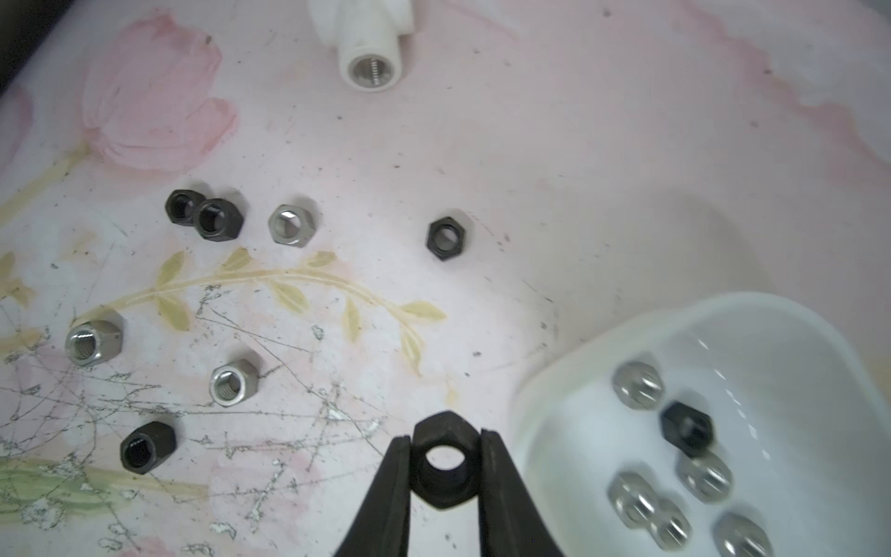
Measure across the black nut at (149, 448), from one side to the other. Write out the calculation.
Actual size ≈ 2.4 cm
Edges: (135, 429), (159, 463)
Size in pixels = sqrt((159 - 135)^2 + (463 - 429)^2) = 42 px
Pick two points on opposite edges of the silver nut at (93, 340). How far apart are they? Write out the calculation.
Actual size ≈ 2.5 cm
Edges: (87, 321), (100, 362)
Size in pixels = sqrt((100 - 87)^2 + (362 - 321)^2) = 43 px
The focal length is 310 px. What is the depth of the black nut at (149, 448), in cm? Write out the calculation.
Depth = focal length * actual size / size in pixels = 310 * 2.4 / 42 = 17.7 cm
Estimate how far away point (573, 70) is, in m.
0.22
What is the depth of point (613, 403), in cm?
19.7
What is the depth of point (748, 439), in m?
0.19
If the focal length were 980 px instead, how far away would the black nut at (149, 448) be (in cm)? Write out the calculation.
Depth = focal length * actual size / size in pixels = 980 * 2.4 / 42 = 56.0 cm
